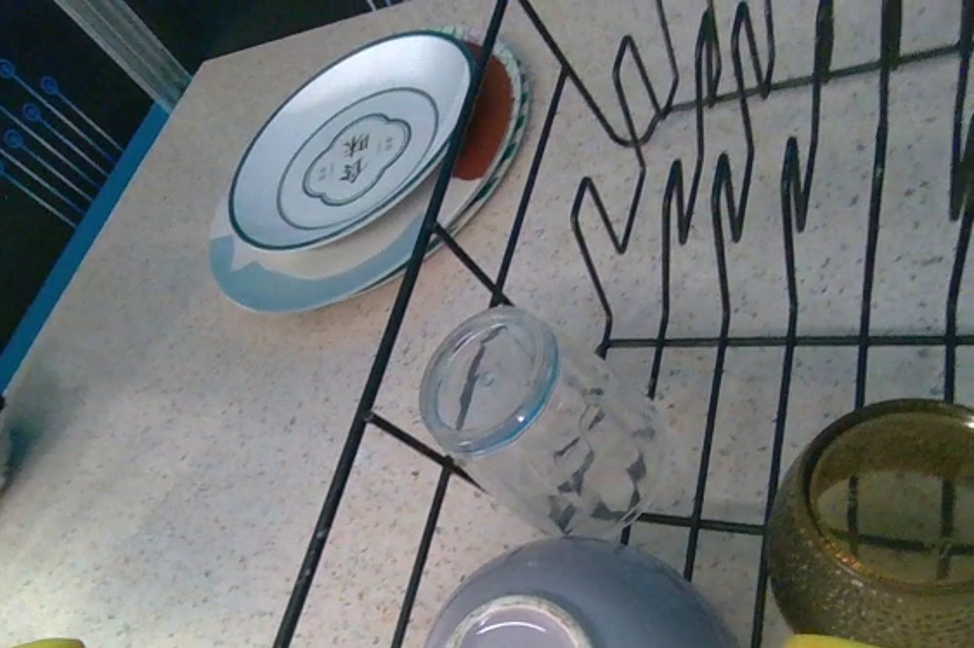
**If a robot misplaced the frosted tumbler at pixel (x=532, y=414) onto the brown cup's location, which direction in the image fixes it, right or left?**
left

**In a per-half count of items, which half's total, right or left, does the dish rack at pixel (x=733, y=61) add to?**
right

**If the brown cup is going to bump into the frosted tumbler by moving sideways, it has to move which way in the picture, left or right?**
left

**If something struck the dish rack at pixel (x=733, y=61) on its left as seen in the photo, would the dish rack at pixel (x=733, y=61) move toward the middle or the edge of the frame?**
the edge

